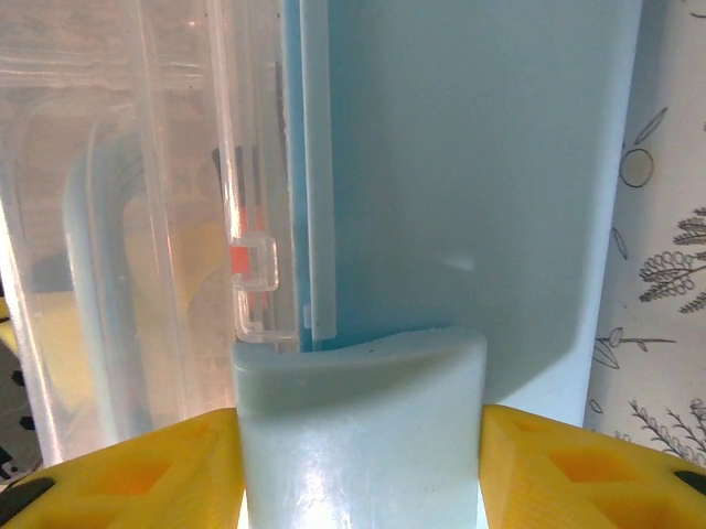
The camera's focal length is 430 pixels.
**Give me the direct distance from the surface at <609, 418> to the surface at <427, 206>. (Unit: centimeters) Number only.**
8.2

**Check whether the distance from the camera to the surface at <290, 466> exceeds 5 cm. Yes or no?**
yes

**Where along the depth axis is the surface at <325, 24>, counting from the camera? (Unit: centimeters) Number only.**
7.2

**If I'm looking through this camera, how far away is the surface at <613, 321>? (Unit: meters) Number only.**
0.111

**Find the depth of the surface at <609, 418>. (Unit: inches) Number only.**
4.6

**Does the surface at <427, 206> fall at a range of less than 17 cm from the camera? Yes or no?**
yes

